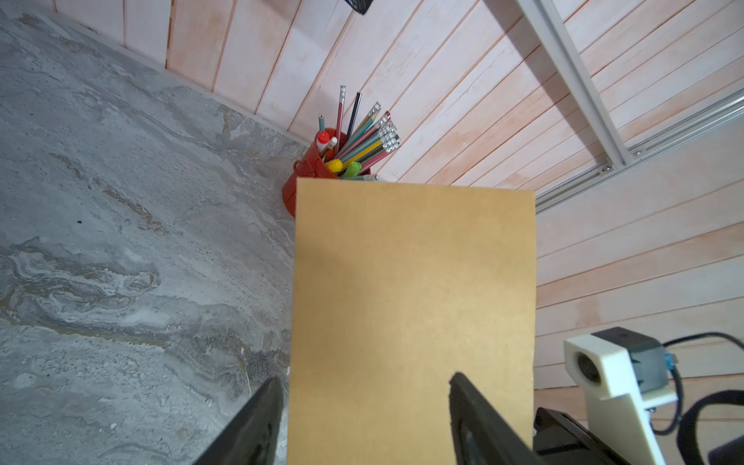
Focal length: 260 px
the brown paper file bag at (414, 259) ahead of fingertips along the tool axis = 8.9 cm
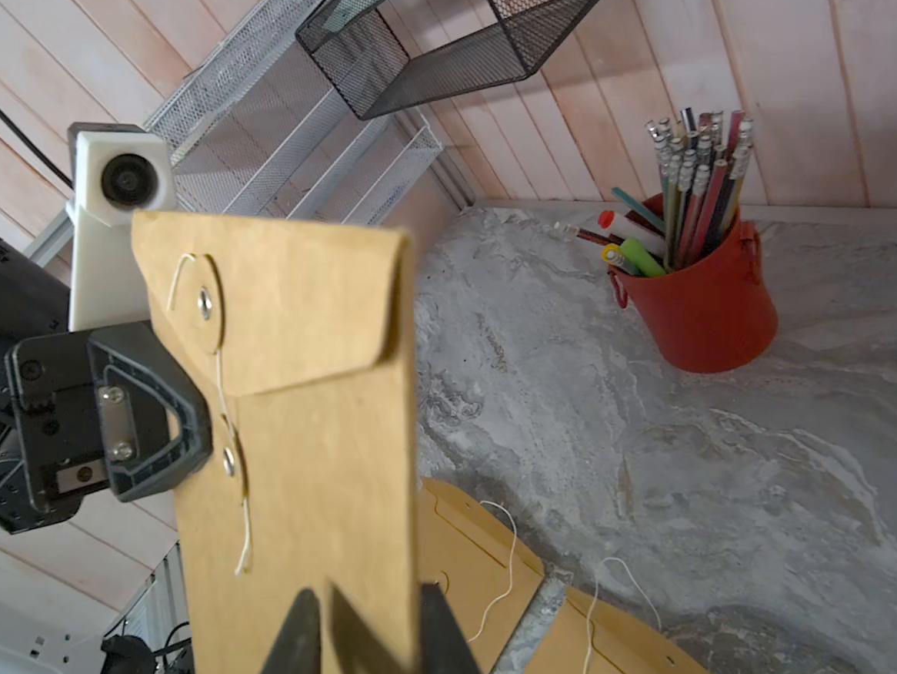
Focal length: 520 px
the red pencil cup at (706, 307) ahead of fingertips along the tool axis = 29.5 cm
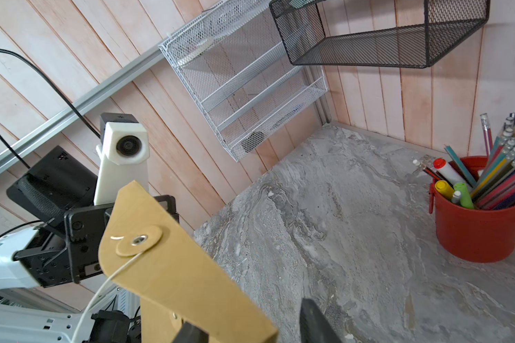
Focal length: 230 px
the red pen pot at (477, 234) ahead of fingertips along the tool axis = 18.8 cm
